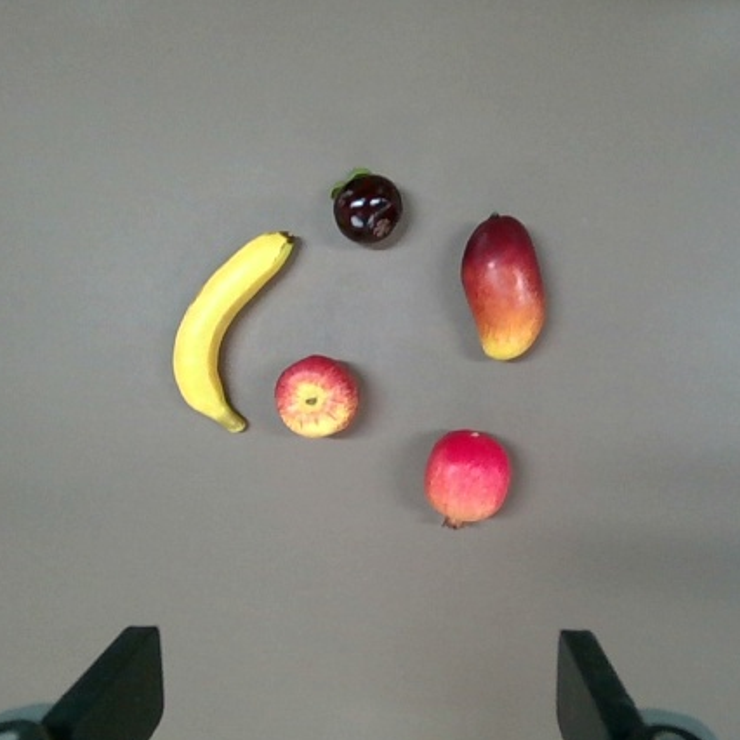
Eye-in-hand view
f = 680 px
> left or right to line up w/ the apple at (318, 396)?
left
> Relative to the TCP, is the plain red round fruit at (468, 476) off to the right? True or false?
true
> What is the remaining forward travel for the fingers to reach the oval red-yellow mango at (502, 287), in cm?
41.0 centimeters
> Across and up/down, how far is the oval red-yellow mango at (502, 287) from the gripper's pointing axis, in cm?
right 9.4 centimeters; up 12.9 centimeters
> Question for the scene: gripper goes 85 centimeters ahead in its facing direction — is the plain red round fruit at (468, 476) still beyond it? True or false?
false
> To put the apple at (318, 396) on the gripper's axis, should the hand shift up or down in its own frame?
up
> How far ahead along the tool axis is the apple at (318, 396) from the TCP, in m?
0.419 meters
